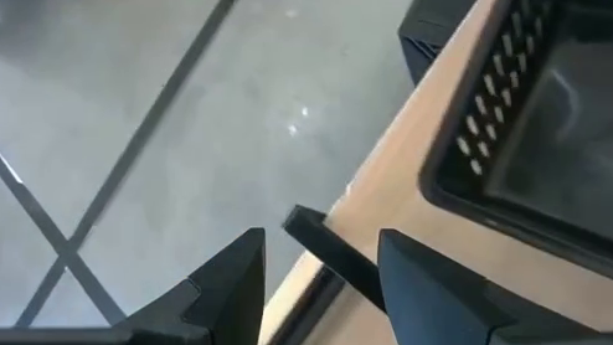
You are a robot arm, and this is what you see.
What's the z-distance of the spot at pixel 155,114 from the camera in m? 1.62 meters.
For the log: distance between the spot at pixel 8,302 and the spot at pixel 341,263 in m? 2.17 meters.
please estimate depth for the spot at pixel 71,253
I need it in m. 1.64 meters.
What is the true 3D distance from the spot at pixel 155,114 to the spot at pixel 154,231 in m? 0.48 meters.
What distance separates the spot at pixel 112,0 from the camera in m? 1.88 meters.
Between the spot at pixel 15,106 and the spot at pixel 71,253, how far is it in m? 0.95 meters.
Is the spot at pixel 154,231 in excess of 3 meters from the lens? Answer yes or no. No.
